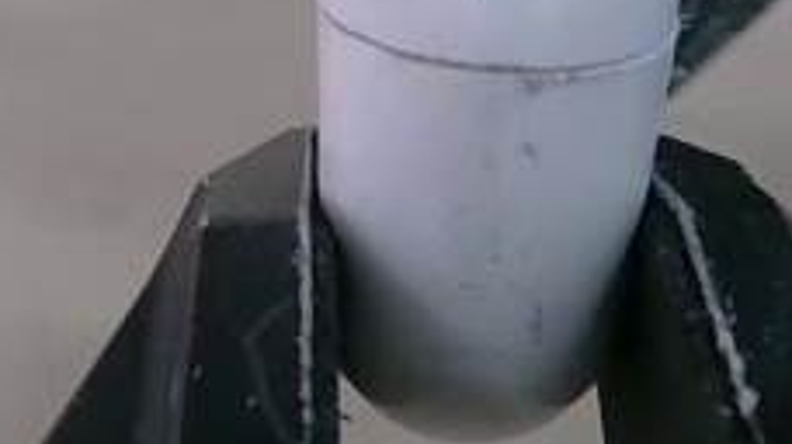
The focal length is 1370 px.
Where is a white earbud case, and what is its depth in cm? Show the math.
Pixel: (495, 36)
Edges: (317, 55), (672, 55)
Apparent span = 672 - 317 = 355 px
Real span: about 2.0 cm
Distance from the camera = focal length * real span / apparent span = 1370 * 2.0 / 355 = 7.7 cm
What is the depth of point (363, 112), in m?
0.08
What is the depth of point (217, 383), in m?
0.07
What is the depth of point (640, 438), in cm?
7.7
